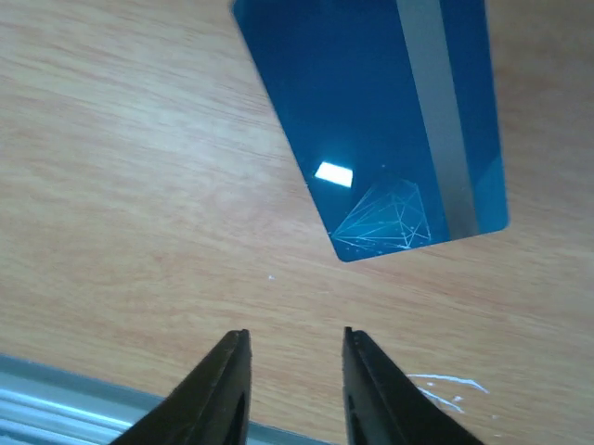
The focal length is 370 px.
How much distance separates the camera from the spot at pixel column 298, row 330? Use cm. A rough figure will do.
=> 15 cm
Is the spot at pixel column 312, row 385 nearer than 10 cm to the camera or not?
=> no
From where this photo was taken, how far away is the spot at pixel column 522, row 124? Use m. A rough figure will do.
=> 0.09 m
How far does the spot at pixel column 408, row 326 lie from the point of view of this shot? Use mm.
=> 141 mm
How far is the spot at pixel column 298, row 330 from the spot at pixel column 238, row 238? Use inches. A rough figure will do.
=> 2 in
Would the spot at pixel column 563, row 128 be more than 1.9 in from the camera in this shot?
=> yes
